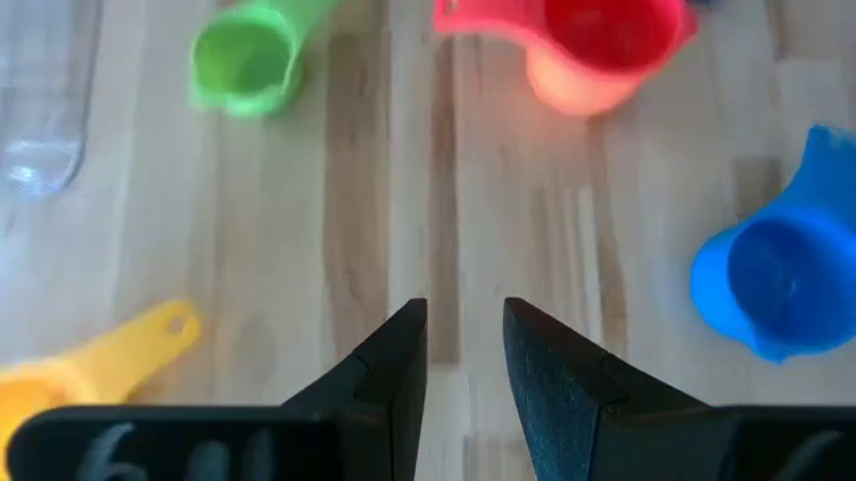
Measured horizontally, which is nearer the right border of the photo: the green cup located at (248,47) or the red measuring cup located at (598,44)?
The red measuring cup
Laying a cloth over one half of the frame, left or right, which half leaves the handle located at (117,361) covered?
Left
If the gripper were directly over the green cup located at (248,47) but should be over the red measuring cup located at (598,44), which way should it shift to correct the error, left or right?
Right
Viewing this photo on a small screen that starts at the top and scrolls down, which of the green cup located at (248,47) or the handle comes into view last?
The handle
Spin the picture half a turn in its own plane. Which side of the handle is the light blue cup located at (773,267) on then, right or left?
Left
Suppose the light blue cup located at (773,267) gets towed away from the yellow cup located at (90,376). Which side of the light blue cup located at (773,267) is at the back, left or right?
Left
